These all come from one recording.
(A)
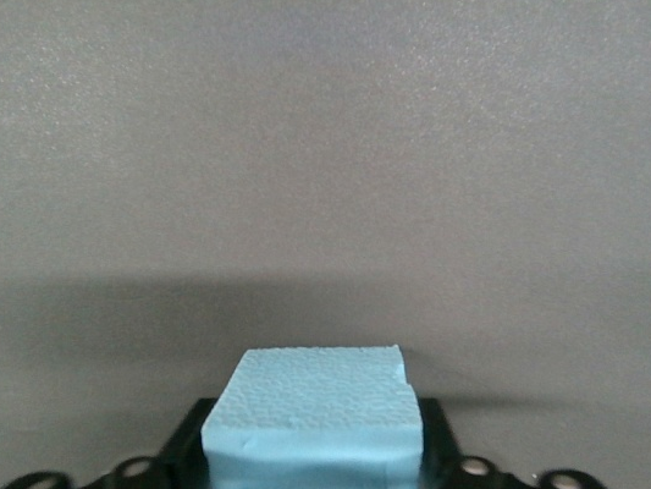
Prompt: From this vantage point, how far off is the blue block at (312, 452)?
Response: 12.1 cm.

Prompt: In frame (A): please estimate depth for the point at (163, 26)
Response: 16.9 cm.

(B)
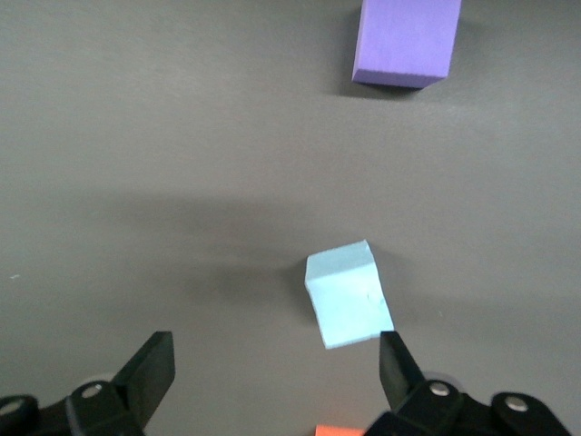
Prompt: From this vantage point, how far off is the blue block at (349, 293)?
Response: 26.7 cm.

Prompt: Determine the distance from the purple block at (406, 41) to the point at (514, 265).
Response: 22.3 cm.

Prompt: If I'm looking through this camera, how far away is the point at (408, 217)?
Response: 32.0 cm.

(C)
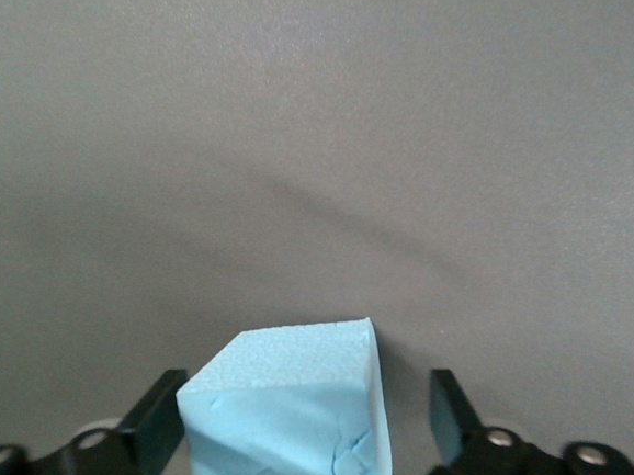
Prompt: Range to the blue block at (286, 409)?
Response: 12.3 cm.

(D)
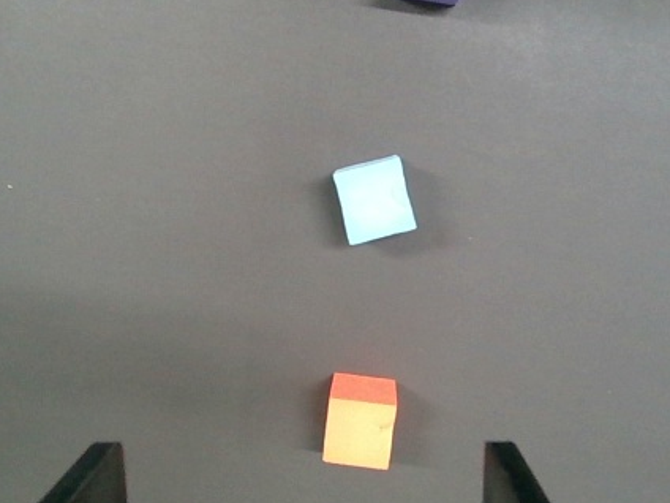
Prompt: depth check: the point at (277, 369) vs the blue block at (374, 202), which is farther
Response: The point at (277, 369).

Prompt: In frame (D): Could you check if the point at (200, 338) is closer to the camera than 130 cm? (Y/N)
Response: Y.

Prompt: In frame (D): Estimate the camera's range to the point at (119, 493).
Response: 14.9 cm.

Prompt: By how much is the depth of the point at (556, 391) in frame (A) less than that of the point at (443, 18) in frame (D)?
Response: 36.5 cm.

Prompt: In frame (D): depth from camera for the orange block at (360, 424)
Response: 54.3 cm.

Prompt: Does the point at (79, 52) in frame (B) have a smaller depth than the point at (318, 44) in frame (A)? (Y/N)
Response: N.

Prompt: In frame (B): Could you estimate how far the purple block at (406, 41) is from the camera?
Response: 23.6 cm.

